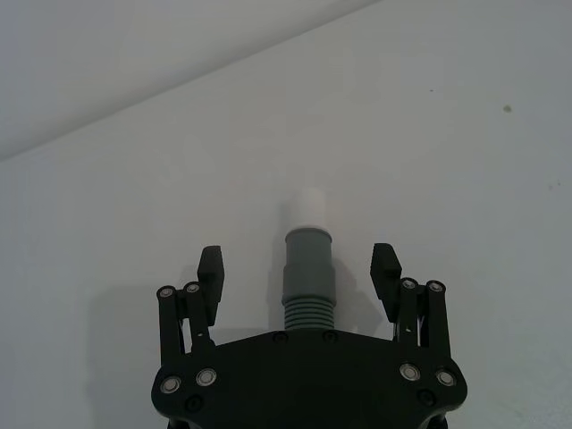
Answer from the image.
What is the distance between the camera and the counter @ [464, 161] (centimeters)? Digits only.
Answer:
20.8
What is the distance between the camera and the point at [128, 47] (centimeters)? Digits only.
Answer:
26.8
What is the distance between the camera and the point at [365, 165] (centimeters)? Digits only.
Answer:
21.7
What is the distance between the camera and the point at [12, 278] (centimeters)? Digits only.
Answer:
21.2
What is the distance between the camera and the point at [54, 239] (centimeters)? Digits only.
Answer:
22.5
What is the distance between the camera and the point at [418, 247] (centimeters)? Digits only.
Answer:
18.4
